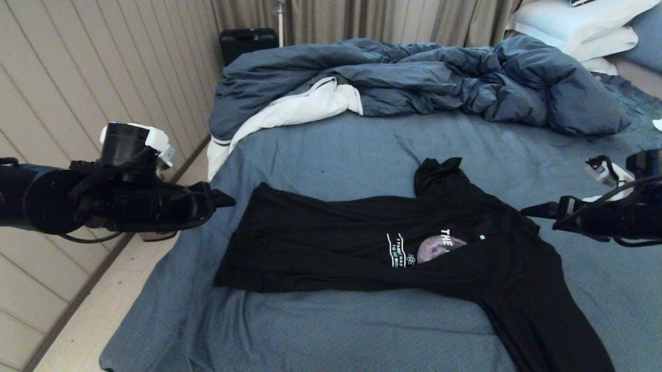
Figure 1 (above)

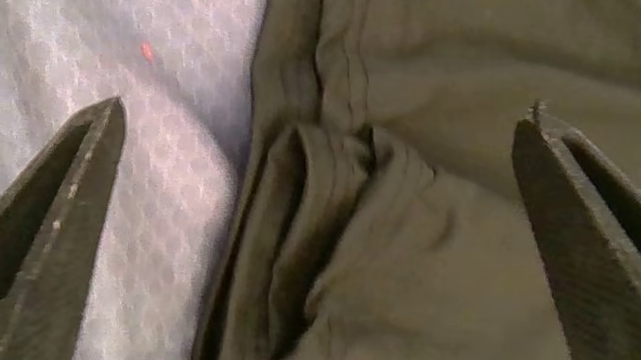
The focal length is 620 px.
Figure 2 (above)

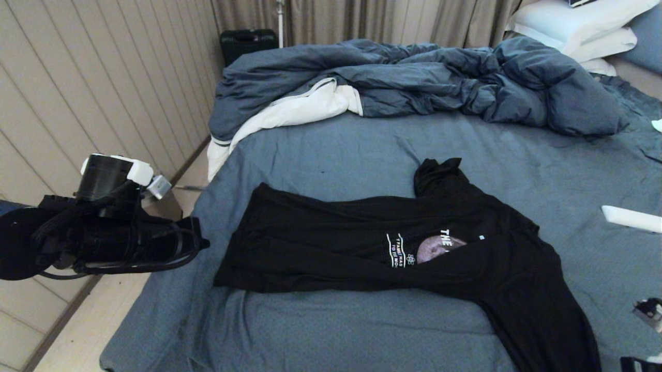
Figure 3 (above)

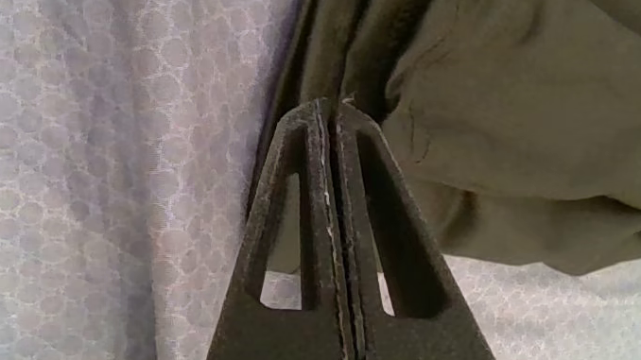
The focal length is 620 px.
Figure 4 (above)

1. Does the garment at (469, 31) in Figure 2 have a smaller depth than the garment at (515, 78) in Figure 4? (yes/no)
no
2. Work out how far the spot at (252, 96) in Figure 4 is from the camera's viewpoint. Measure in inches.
~7.0 in
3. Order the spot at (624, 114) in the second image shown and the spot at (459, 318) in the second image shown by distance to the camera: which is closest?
the spot at (459, 318) in the second image shown
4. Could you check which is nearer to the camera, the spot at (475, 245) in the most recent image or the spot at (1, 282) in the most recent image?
the spot at (1, 282) in the most recent image
